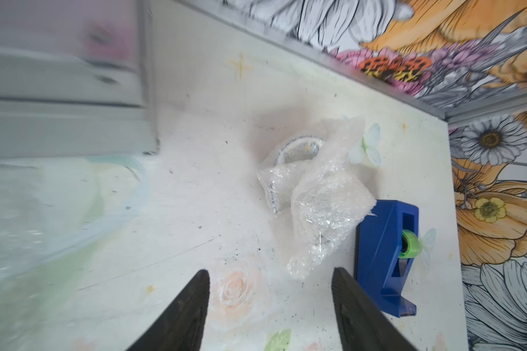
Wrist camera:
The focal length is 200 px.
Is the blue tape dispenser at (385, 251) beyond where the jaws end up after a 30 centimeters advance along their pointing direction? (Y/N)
N.
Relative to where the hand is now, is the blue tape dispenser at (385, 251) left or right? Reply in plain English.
The blue tape dispenser at (385, 251) is positioned to the gripper's right.
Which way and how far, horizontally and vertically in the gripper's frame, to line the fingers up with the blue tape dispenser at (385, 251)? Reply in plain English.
In the end effector's frame, pointing the fingers straight at the blue tape dispenser at (385, 251) calls for a shift of 15.7 centimeters to the right and 13.3 centimeters down.
